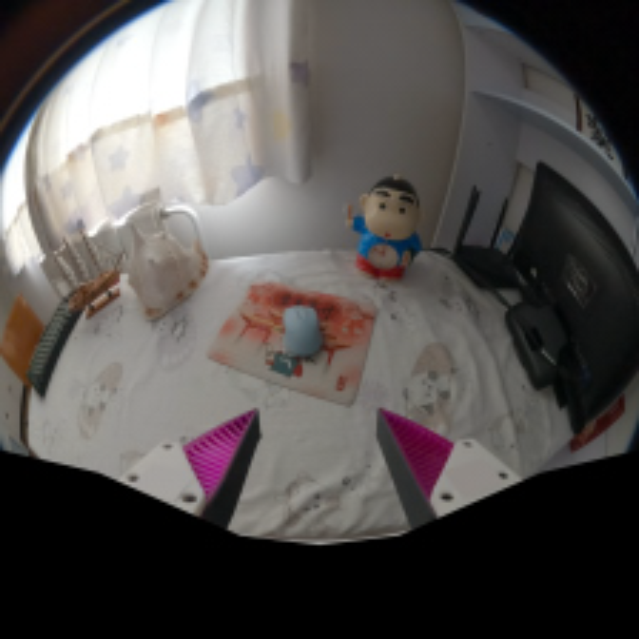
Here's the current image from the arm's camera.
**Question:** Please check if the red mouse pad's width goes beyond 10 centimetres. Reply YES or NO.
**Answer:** YES

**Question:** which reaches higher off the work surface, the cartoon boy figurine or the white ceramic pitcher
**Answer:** The cartoon boy figurine is taller.

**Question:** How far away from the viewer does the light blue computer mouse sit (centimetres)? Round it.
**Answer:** Somewhere near 41 centimetres.

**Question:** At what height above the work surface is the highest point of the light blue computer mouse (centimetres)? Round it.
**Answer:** Its top is 4 centimetres up.

